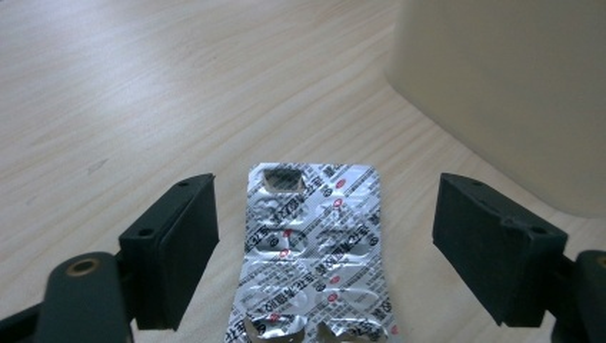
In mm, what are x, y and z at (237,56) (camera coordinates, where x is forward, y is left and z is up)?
(204, 42, 76)

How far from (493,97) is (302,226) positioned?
3.99 inches

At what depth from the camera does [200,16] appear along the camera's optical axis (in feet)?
0.747

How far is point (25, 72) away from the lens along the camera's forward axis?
0.197 m

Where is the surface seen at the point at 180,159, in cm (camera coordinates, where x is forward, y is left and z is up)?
(16.1, 6.3, 0.6)

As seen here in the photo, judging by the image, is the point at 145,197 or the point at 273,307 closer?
the point at 273,307

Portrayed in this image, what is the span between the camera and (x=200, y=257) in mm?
86

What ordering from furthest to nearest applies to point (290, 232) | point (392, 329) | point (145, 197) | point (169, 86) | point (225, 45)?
point (225, 45) > point (169, 86) > point (145, 197) > point (290, 232) > point (392, 329)

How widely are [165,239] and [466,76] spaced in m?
0.141

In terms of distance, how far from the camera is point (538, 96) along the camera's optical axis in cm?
12.0

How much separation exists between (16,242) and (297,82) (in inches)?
6.38

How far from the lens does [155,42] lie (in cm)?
21.2

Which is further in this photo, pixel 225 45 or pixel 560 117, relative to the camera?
pixel 225 45

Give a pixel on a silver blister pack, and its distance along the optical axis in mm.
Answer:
(312, 250), 127 mm

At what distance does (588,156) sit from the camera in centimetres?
12.0

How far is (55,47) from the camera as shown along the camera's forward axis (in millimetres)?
209

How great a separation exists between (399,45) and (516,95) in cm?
6.4

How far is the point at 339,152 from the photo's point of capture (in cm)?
16.3
